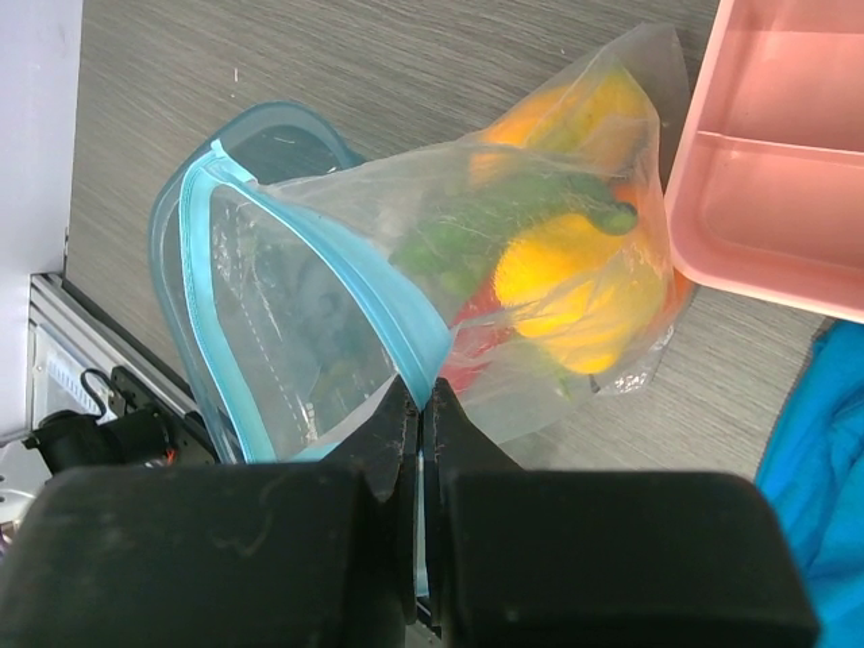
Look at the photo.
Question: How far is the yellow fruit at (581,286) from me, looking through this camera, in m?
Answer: It's 0.235 metres away.

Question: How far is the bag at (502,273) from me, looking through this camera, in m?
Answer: It's 0.224 metres away.

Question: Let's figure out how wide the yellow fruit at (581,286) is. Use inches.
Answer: 2.4 inches, roughly.

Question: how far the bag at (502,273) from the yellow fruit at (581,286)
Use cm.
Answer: I get 3.8 centimetres.

